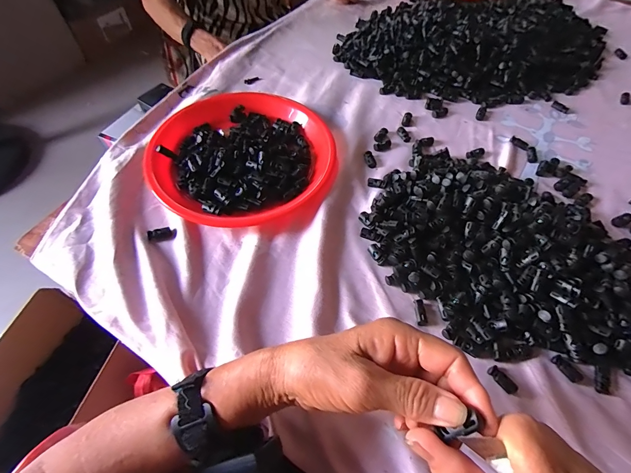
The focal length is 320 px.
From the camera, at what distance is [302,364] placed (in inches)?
8.32

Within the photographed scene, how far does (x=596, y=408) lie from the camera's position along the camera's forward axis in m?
0.310

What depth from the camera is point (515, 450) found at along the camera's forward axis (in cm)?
17.0

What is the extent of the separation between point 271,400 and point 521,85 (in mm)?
641

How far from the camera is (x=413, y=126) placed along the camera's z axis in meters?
0.522

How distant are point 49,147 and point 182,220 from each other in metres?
1.077

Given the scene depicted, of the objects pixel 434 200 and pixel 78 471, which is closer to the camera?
pixel 78 471

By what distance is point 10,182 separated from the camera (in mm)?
1047

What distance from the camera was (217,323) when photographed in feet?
1.142

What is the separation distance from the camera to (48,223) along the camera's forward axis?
40.1cm

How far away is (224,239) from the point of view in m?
0.401

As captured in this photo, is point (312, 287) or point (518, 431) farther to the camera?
point (312, 287)

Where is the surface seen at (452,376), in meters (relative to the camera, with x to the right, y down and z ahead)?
(0.087, 0.088, 0.203)

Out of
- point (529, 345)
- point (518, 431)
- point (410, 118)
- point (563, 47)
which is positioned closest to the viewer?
point (518, 431)

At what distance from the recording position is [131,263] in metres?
0.370

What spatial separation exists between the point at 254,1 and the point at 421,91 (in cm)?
50.3

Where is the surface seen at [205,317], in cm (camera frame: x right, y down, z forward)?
(-12.0, 8.8, 35.0)

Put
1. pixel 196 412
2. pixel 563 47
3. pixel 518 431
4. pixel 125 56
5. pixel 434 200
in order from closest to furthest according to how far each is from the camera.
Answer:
pixel 518 431 < pixel 196 412 < pixel 434 200 < pixel 563 47 < pixel 125 56

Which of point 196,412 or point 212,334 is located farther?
point 212,334

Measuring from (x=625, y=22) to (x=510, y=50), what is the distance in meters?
0.379

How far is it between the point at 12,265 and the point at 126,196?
3.805 feet

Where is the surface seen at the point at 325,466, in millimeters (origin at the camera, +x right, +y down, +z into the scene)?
(9, 209, 291)

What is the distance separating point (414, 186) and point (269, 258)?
20.4 cm
